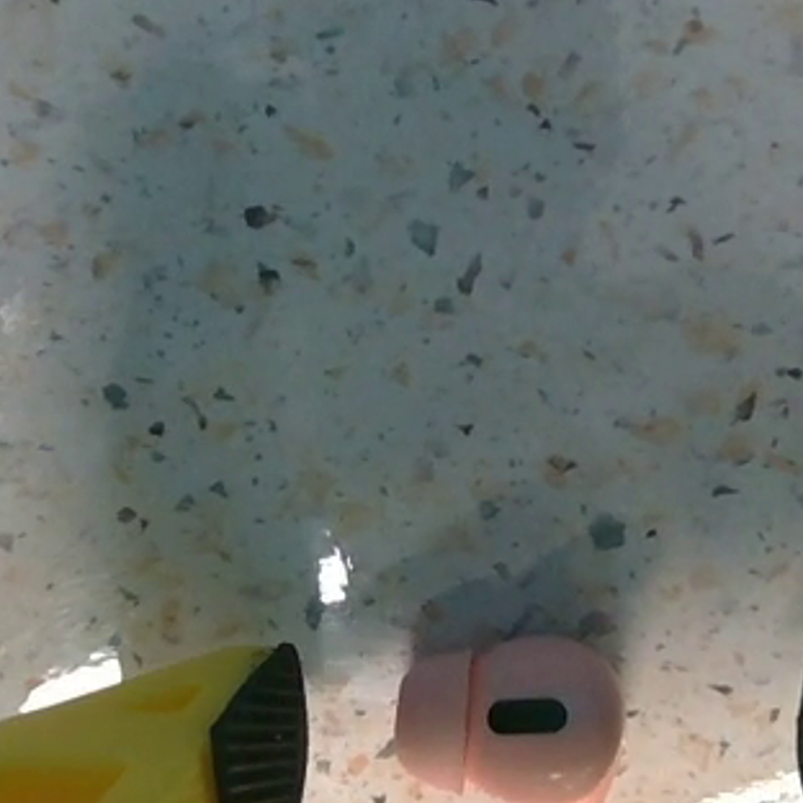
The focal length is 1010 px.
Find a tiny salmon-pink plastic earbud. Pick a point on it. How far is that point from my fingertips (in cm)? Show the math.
Where the fingertips would meet: at (551, 698), depth ≈ 9.3 cm
Tiny salmon-pink plastic earbud: at (518, 719), depth ≈ 9.1 cm
Forward = object depth - fingertip depth = 9.1 - 9.3 = -0.2 cm
Right of the fingertips ≈ -0.3 cm
Down from the fingertips ≈ 0.1 cm
Total distance = √(forward² + right² + down²) = √((-0.2)² + (-0.3)² + 0.1²) = 0.4 cm
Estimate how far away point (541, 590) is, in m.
0.10
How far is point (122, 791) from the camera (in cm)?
6.5
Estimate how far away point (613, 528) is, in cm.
9.7
